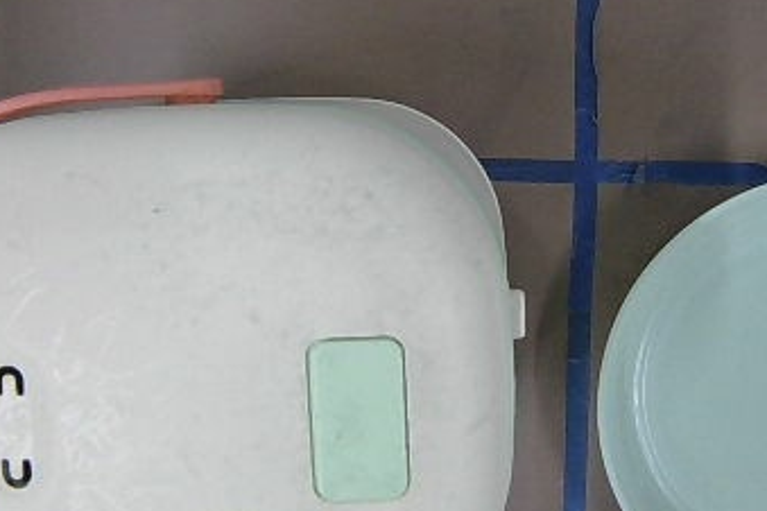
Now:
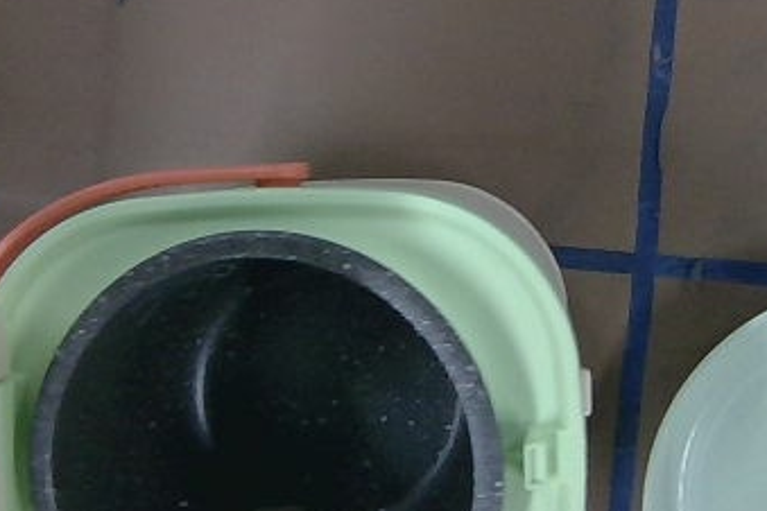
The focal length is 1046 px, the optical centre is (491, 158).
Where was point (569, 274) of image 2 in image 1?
[506, 188]
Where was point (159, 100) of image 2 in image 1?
[68, 37]
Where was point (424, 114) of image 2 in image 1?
[347, 32]
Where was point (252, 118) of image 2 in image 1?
[167, 49]
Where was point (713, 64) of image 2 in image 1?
out of view
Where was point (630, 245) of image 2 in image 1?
[569, 153]
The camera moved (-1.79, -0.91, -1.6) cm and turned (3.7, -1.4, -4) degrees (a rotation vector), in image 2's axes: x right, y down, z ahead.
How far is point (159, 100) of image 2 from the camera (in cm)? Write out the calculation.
Same point in image 1: (68, 37)
Lens distortion: small
Corrected for the turn = (68, 37) rotated by (-3.7, 1.4, 4) degrees = (107, 78)
Disparity in x = 107 - 159 = -52 px
Pixels from centre = 107 - 491 = -384 px
Depth = (focal length * move right - pixels from centre * move ahead) / disparity = (1046 * (-1.79) - (-384) * (-1.6)) / (-52) = (-1872.34 - 614.4) / (-52) = -2486.74 / (-52) = 47.8 cm
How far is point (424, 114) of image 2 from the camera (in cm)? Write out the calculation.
Same point in image 1: (347, 32)
Lens distortion: small
Corrected for the turn = (347, 32) rotated by (-3.7, 1.4, 4) degrees = (380, 92)
Disparity in x = 380 - 424 = -44 px
Pixels from centre = 380 - 491 = -111 px
Depth = (focal length * move right - pixels from centre * move ahead) / disparity = (1046 * (-1.79) - (-111) * (-1.6)) / (-44) = (-1872.34 - 177.6) / (-44) = -2049.94 / (-44) = 46.6 cm
